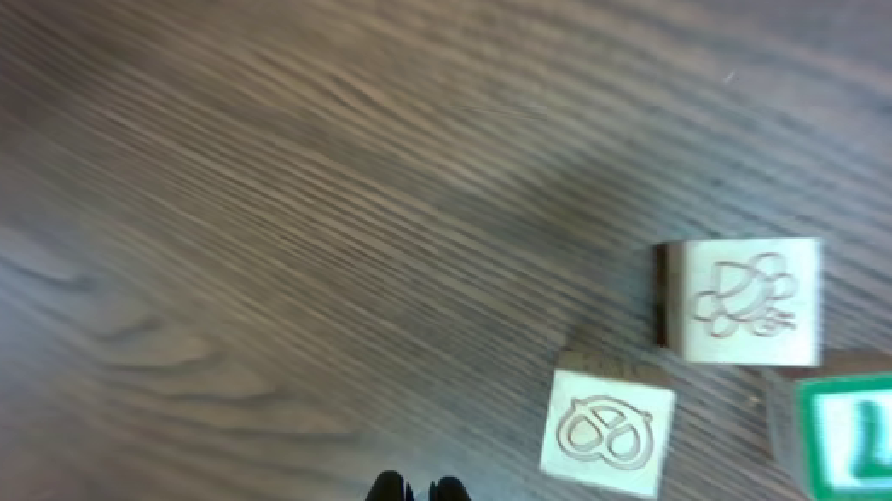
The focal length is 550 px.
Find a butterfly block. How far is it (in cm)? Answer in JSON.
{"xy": [611, 404], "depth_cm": 14.0}
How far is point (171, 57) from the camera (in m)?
0.205
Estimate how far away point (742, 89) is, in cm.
15.3
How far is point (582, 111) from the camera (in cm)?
16.5
